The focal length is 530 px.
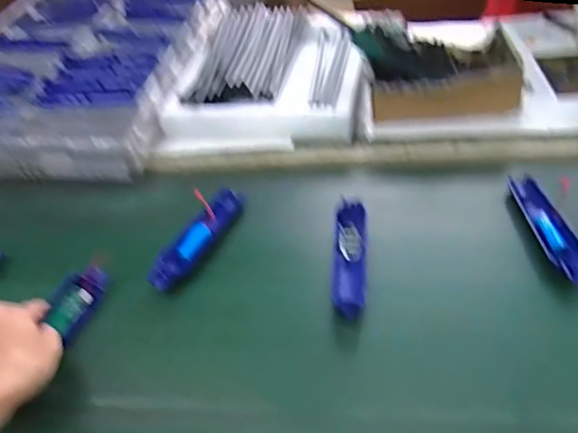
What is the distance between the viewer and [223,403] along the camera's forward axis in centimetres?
53.0

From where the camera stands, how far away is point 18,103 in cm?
81.2

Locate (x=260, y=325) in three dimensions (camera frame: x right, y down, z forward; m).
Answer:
(-0.031, 0.118, 0.568)

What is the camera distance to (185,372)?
517 millimetres

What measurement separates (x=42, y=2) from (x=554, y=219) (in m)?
1.13

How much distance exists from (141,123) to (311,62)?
1.010 feet

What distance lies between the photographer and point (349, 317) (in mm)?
515

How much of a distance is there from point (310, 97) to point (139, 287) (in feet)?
1.37

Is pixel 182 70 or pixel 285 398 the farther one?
pixel 182 70

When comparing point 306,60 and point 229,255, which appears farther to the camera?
point 306,60

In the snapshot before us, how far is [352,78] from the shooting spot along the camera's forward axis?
0.81 m

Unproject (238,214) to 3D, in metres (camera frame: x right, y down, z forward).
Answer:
(-0.063, -0.002, 0.658)

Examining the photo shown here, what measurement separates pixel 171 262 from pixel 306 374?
0.627ft

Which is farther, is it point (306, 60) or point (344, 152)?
point (306, 60)

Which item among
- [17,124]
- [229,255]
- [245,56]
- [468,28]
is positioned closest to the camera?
[229,255]

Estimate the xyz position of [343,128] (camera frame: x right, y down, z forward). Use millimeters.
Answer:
(76, -122, 731)

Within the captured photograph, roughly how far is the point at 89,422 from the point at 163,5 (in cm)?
88.7

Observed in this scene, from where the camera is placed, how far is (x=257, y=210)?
676 millimetres

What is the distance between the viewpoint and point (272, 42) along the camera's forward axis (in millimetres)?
931

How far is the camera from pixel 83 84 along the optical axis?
34.18 inches

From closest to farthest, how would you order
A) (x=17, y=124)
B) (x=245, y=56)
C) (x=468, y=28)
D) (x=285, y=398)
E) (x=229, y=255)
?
1. (x=285, y=398)
2. (x=229, y=255)
3. (x=17, y=124)
4. (x=245, y=56)
5. (x=468, y=28)

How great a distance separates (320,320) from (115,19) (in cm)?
81.3

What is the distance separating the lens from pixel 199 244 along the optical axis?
61.5 cm
